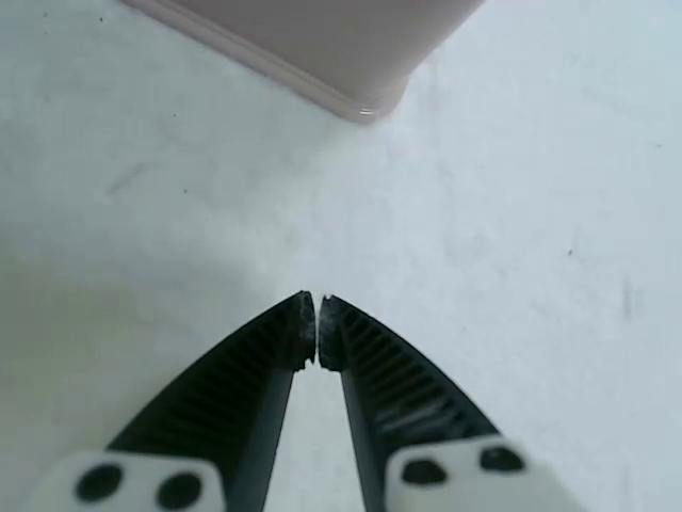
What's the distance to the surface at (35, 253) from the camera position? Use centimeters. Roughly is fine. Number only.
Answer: 14
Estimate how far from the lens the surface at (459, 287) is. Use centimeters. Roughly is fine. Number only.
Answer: 18
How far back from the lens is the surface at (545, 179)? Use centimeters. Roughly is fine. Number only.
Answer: 21
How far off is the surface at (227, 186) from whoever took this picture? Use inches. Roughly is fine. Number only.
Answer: 6
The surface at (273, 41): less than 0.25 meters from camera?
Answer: yes
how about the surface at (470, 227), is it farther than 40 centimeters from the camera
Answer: no
